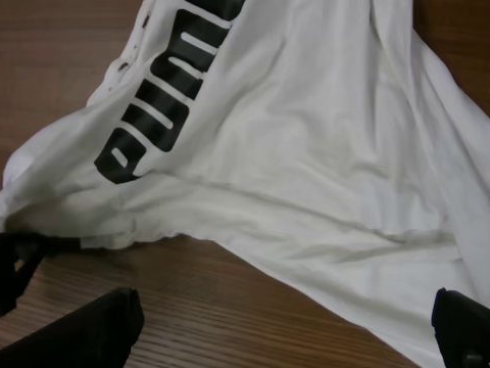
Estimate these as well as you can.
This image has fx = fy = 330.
Input: I'm aiming for the white fabric at [341, 169]: left or right from here?
Output: right
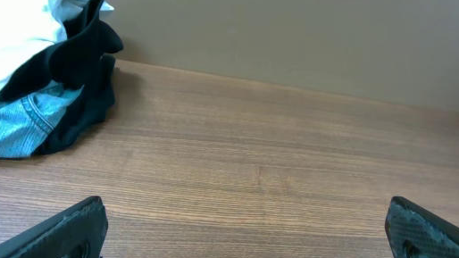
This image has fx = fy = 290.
Input: I'm aiming for the pale grey-blue garment at [7, 127]: left or right from here?
Output: left
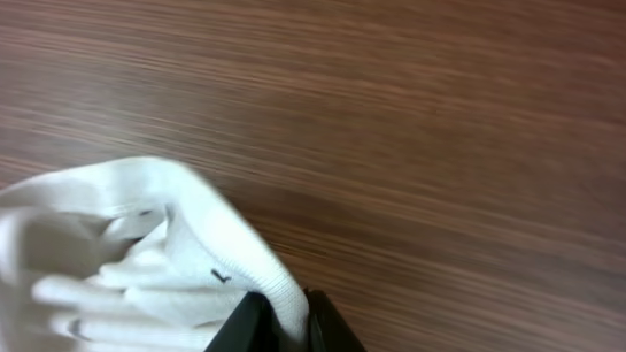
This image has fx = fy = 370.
Input: I'm aiming for the white fabric at [53, 303]: left or right from here?
Output: left
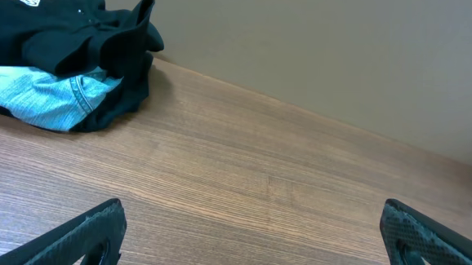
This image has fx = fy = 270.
Input: I'm aiming for the black garment at [64, 37]: left or right from here?
Output: left
